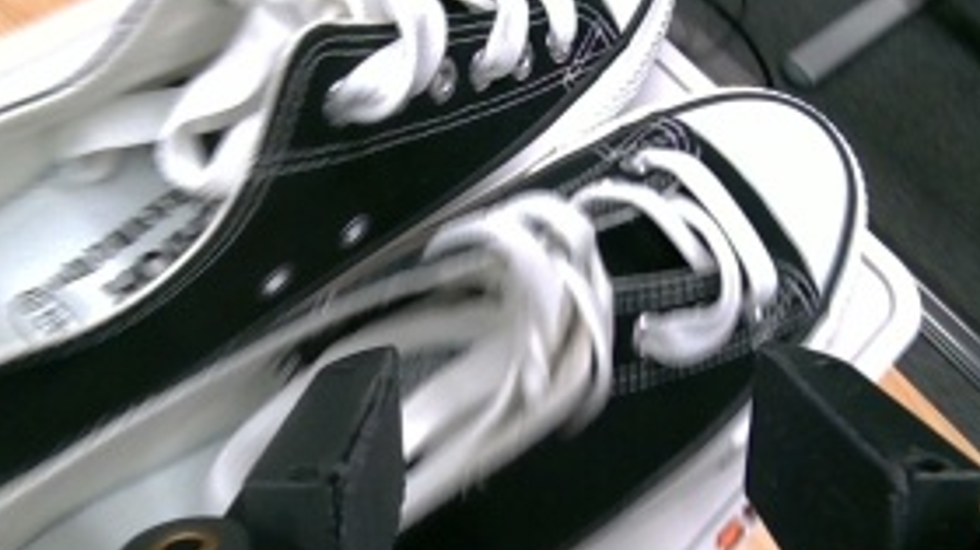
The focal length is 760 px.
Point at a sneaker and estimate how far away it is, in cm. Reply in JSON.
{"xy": [337, 75], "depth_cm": 14.9}
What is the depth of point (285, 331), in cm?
17.8
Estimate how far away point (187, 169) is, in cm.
16.5
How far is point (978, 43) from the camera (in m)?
1.567
